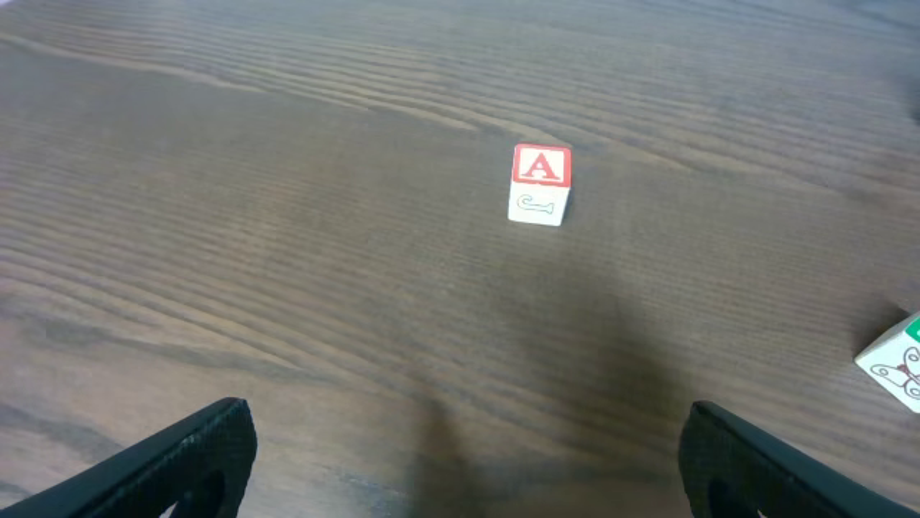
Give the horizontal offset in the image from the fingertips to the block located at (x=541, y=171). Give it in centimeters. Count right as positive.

4.0

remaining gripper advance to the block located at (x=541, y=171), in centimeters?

16.4

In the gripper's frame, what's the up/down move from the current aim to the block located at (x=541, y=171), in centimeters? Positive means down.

-0.7

